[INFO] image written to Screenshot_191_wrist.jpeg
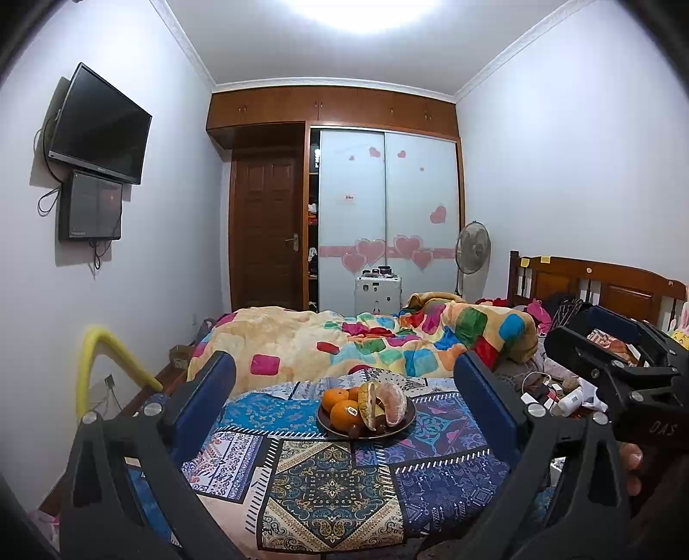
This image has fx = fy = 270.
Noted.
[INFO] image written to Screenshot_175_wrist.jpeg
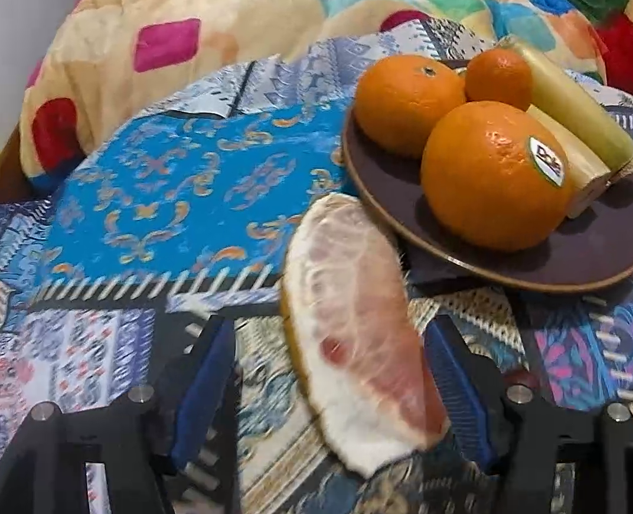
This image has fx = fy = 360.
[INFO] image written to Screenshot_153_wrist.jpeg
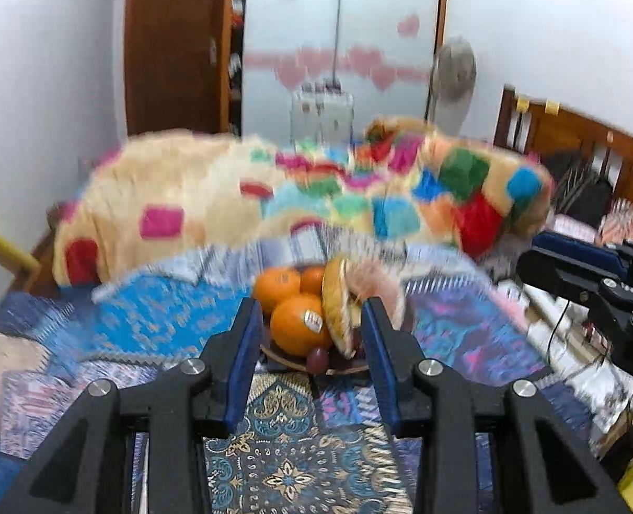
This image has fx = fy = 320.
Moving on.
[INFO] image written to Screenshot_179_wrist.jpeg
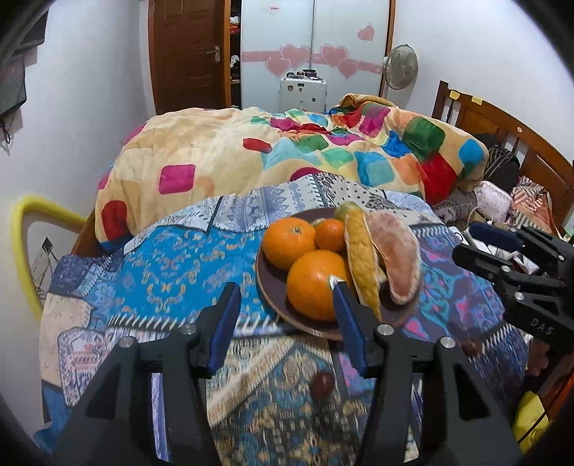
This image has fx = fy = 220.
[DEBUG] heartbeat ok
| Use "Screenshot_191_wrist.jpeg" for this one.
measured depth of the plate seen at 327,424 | 0.4 m |
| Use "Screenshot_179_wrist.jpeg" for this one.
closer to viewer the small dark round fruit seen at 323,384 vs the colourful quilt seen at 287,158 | The small dark round fruit |
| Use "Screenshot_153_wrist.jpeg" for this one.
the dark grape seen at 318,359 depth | 0.3 m |
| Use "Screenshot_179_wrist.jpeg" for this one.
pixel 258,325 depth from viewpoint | 0.2 m |
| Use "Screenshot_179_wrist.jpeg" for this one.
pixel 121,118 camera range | 1.4 m |
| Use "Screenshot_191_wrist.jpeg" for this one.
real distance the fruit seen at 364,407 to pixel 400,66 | 2.6 m |
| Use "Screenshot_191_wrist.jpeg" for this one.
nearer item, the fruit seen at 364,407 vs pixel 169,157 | The fruit seen at 364,407 |
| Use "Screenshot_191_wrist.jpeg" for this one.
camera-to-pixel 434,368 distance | 0.8 m |
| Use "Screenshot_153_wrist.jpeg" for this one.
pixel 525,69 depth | 1.2 m |
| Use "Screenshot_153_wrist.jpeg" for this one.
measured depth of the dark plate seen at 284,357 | 0.3 m |
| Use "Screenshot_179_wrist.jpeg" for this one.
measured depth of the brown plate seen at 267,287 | 0.2 m |
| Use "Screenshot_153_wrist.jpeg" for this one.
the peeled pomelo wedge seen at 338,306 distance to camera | 0.3 m |
